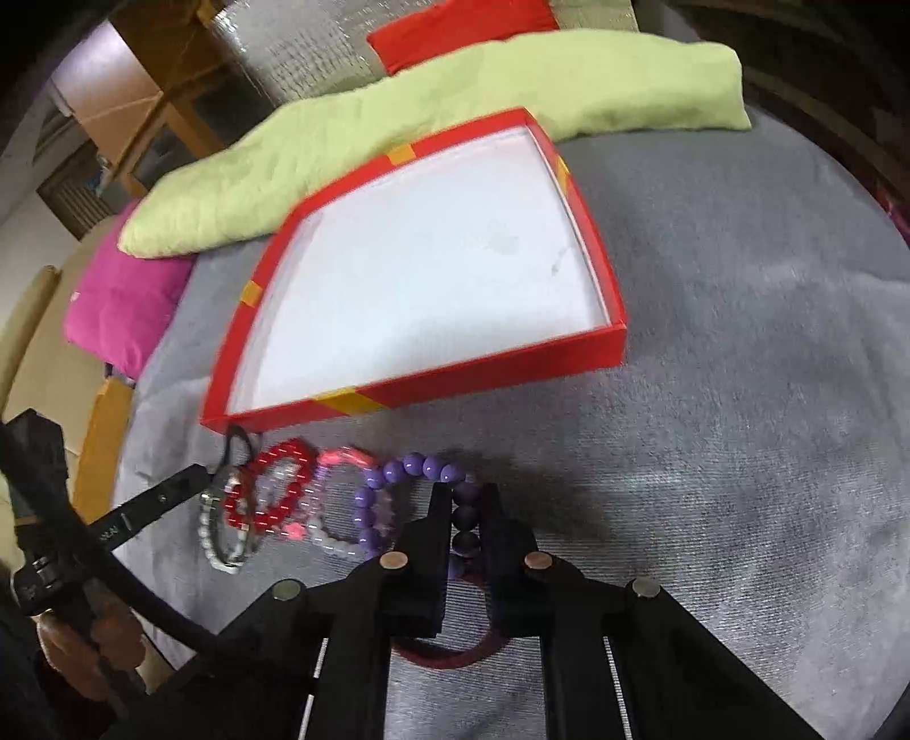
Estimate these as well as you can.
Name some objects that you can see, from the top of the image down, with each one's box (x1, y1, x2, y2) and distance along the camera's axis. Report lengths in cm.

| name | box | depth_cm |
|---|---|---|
| red box lid | [201, 109, 626, 432] | 22.1 |
| red bead bracelet | [224, 438, 316, 531] | 17.3 |

